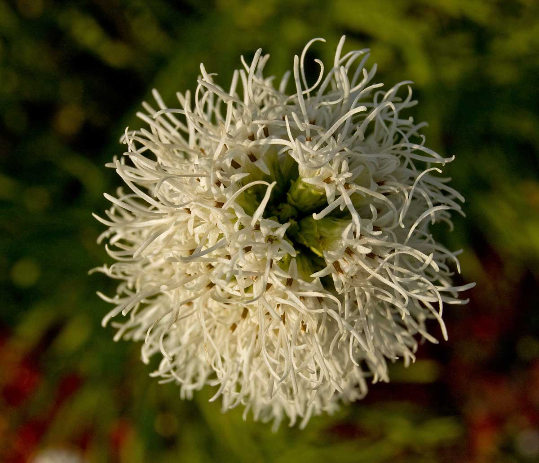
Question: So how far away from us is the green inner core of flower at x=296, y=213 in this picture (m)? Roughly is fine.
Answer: approximately 0.09 m

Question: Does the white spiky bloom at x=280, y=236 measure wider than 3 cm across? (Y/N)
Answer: Y

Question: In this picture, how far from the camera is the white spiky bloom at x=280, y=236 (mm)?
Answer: approximately 81 mm

